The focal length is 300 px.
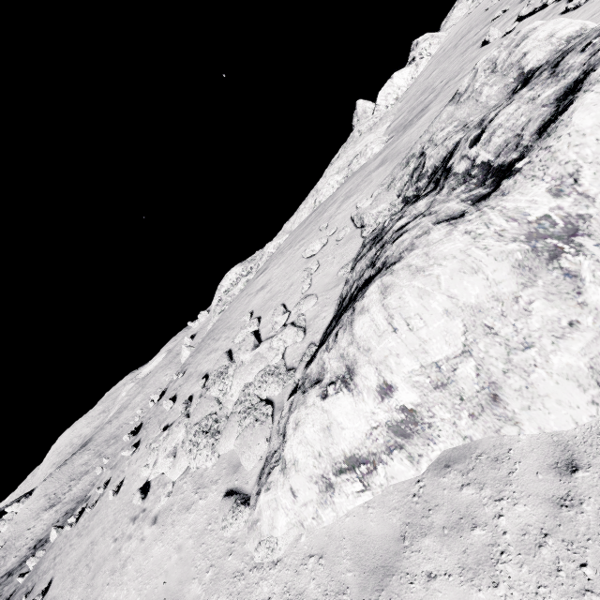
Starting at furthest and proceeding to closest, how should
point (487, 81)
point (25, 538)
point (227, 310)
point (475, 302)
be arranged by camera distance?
point (25, 538)
point (227, 310)
point (487, 81)
point (475, 302)

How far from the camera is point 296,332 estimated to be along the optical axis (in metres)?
8.87

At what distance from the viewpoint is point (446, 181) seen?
6.26m

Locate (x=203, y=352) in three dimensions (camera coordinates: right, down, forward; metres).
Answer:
(-4.94, 2.67, 15.41)

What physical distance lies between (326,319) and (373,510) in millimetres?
5027

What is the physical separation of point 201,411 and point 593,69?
11.3 meters

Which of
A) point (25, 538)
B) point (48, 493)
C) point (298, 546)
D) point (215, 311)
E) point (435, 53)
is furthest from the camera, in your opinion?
point (48, 493)

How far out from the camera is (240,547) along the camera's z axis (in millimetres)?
5621

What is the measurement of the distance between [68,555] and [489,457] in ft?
48.3

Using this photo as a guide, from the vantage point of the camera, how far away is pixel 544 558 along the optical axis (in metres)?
3.10

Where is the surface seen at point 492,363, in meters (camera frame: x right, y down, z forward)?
(2.61, 0.86, 4.07)

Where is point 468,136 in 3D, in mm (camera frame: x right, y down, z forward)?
(3679, -3576, 6559)

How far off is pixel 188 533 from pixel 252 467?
7.09ft

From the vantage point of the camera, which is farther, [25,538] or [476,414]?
[25,538]

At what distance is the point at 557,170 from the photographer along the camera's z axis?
414cm

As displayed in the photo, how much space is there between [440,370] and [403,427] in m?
1.10

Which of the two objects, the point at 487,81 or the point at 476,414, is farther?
the point at 487,81

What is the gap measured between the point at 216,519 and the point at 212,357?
25.6ft

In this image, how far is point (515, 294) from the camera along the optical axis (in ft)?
13.2

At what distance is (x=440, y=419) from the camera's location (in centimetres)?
442

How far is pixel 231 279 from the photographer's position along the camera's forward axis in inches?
944

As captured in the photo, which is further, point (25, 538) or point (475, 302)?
point (25, 538)

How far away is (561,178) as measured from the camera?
162 inches
